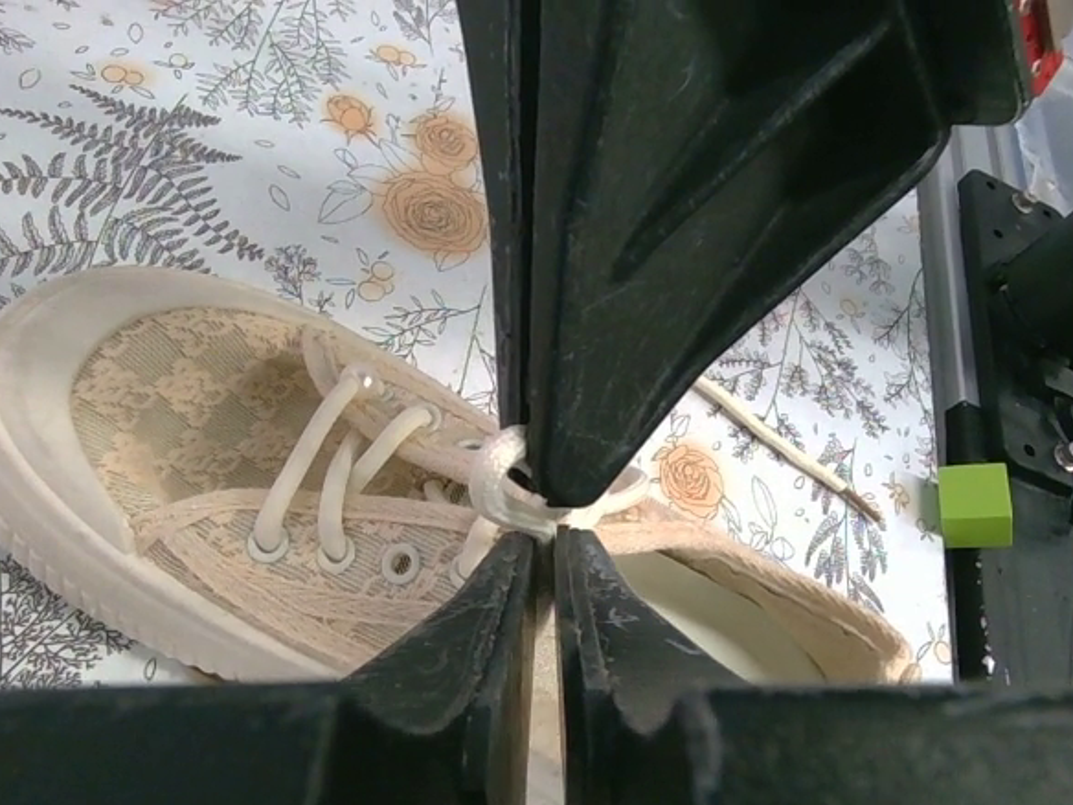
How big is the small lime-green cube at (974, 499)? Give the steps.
True span: about 3.2 cm
Edges: (973, 466), (977, 546)
Span in the image = sqrt((977 - 973)^2 + (546 - 466)^2) = 80 px
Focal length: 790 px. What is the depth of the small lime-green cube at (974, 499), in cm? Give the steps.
Distance from the camera = focal length * true span / span in the image = 790 * 3.2 / 80 = 31.6 cm
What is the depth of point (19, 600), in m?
0.20
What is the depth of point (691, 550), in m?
0.19
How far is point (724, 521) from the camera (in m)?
0.29
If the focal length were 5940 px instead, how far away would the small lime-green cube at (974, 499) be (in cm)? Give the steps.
Distance from the camera = focal length * true span / span in the image = 5940 * 3.2 / 80 = 237.6 cm
